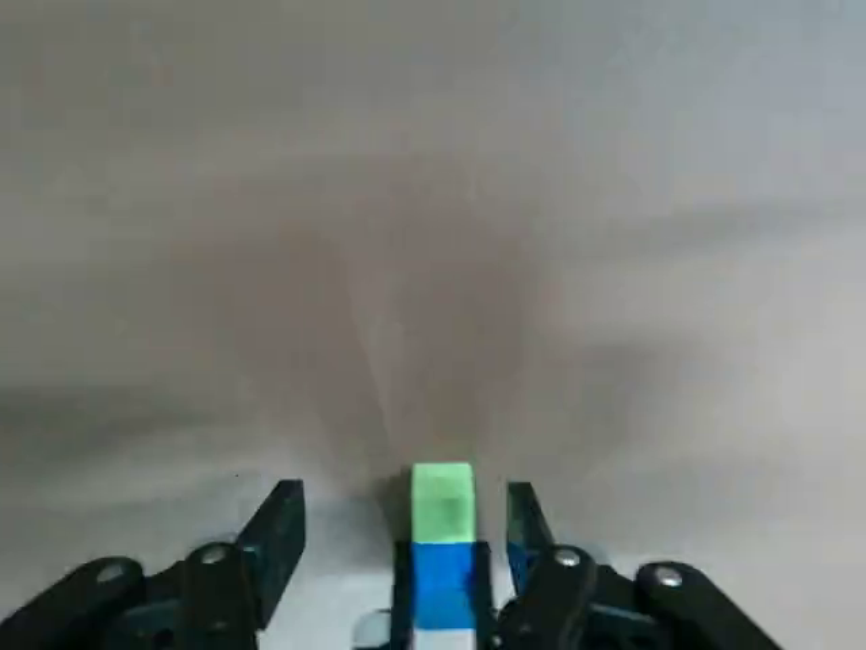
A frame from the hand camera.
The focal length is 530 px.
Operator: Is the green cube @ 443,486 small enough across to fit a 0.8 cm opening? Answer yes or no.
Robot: no
